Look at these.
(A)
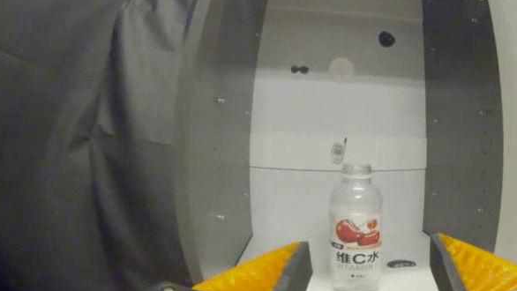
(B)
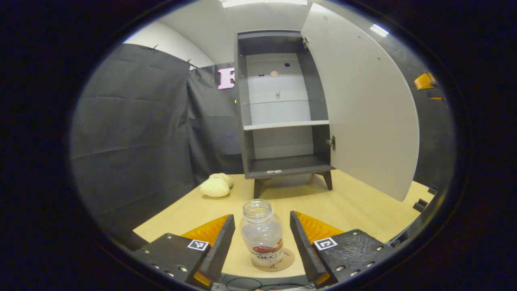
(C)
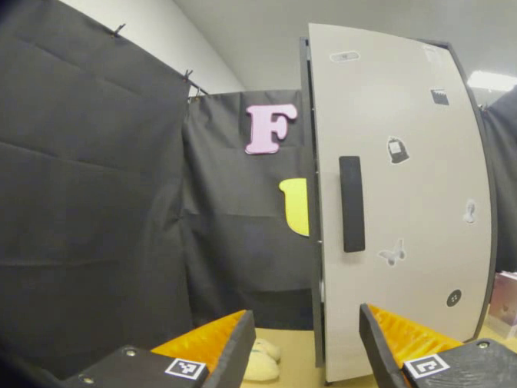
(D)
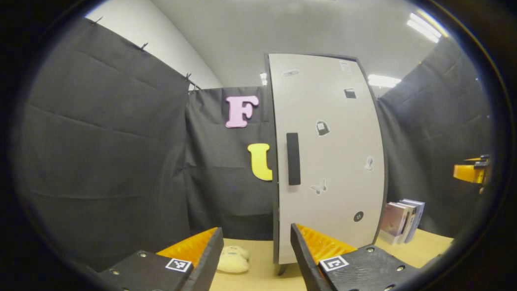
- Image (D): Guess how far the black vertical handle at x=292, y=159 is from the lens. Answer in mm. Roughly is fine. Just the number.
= 412
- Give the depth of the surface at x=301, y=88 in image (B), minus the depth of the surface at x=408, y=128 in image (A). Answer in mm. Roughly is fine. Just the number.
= 186
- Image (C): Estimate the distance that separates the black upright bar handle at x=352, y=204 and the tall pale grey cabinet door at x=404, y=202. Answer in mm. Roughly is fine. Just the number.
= 105
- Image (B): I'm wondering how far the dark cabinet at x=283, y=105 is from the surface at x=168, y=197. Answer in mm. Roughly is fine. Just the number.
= 1063
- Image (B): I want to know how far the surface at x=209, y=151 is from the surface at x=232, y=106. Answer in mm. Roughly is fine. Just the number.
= 491
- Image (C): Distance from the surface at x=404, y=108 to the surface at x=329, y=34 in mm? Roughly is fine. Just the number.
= 271
